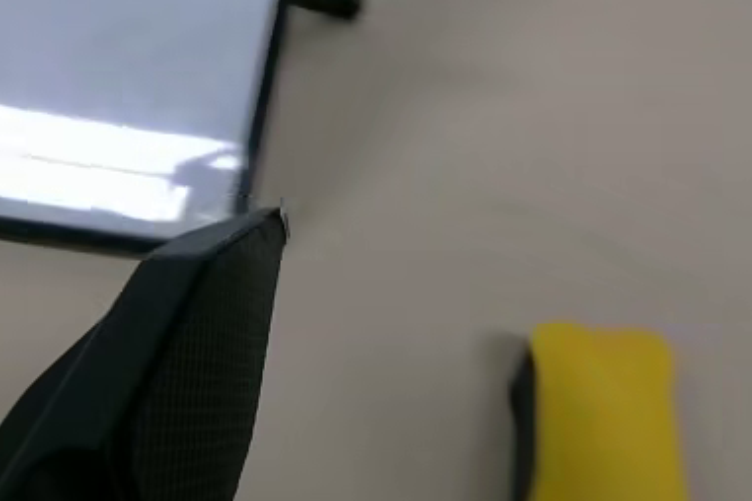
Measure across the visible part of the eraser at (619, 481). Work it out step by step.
Actual size ≈ 3.9 cm
Opposite edges: (512, 481), (685, 481)
Apparent size = 685 − 512 = 173 px
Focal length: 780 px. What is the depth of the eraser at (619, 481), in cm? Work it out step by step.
Depth = focal length × actual size ÷ apparent size = 780 × 3.9 ÷ 173 = 17.6 cm
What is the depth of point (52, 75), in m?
0.227
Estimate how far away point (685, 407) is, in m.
0.195
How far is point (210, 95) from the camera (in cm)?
23.1
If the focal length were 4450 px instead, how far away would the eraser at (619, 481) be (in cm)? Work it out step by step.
Depth = focal length × actual size ÷ apparent size = 4450 × 3.9 ÷ 173 = 100.3 cm
